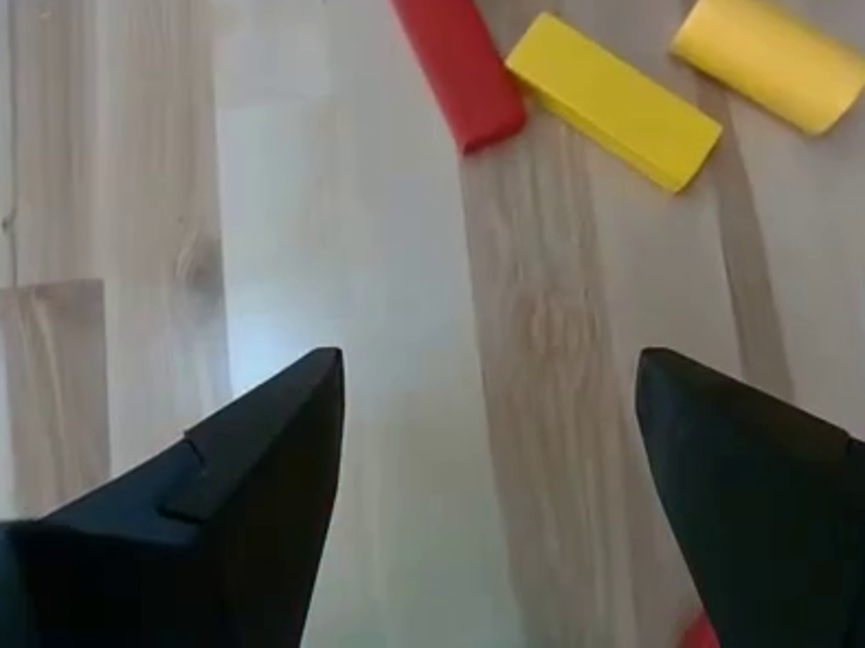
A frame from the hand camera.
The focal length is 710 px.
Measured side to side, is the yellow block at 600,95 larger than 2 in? No.
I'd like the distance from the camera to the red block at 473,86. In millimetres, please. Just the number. 246
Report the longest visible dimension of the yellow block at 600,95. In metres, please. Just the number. 0.075
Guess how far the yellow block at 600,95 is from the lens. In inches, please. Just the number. 9.6
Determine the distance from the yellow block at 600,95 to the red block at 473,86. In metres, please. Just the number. 0.044
